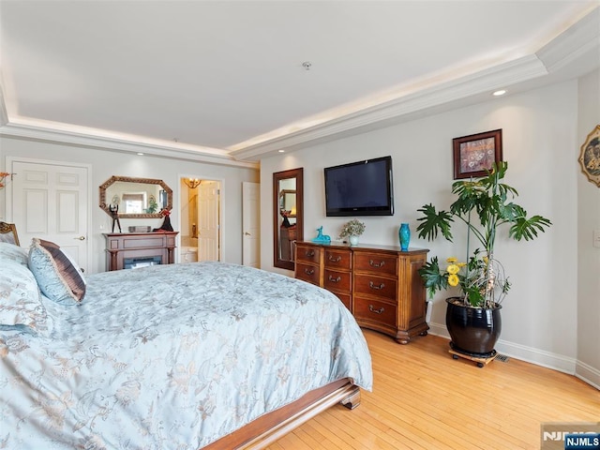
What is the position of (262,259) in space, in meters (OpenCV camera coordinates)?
(-0.69, 0.64, 5.76)

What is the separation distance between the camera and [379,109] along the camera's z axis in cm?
338

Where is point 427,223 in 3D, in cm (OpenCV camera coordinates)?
(126, -1, 307)

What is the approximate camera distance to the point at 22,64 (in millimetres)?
2613

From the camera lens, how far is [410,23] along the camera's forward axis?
2129 millimetres

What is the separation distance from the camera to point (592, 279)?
235cm

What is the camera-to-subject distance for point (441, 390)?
2.26 metres

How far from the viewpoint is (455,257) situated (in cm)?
320

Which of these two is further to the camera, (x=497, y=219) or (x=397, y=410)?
(x=497, y=219)

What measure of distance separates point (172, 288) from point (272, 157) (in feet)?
12.5

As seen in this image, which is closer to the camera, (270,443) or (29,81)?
(270,443)

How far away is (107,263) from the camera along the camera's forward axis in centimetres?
491

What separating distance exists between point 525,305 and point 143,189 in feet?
18.1

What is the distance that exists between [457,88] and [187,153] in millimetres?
4211

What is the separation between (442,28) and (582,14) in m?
0.87

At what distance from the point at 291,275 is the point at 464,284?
2985 mm

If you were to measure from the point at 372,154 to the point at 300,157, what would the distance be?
1363 millimetres

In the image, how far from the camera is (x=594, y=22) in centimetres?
187

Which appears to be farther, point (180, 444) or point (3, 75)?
point (3, 75)

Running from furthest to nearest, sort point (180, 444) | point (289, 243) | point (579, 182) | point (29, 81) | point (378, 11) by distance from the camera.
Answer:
1. point (289, 243)
2. point (29, 81)
3. point (579, 182)
4. point (378, 11)
5. point (180, 444)

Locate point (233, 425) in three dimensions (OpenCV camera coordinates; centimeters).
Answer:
(-31, 94, 146)

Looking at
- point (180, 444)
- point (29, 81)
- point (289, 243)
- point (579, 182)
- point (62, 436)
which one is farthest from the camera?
point (289, 243)

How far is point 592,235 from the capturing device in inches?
92.0
